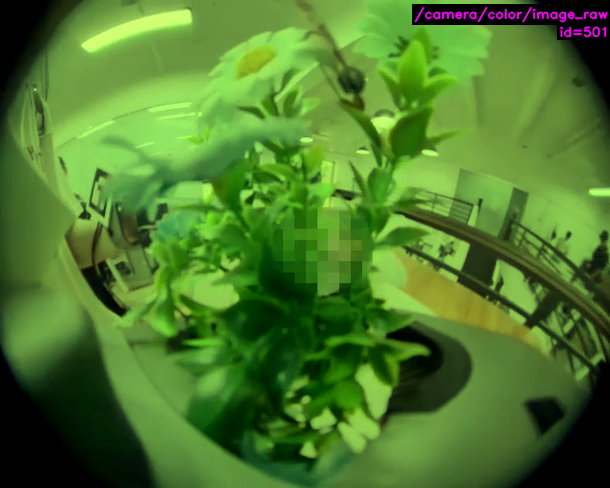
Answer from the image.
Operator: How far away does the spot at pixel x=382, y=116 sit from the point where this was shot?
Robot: about 184 cm
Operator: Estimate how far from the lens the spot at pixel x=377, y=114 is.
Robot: about 187 cm
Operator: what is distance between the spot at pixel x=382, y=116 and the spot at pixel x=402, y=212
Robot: about 239 cm
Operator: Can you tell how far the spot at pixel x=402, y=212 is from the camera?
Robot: about 68 cm
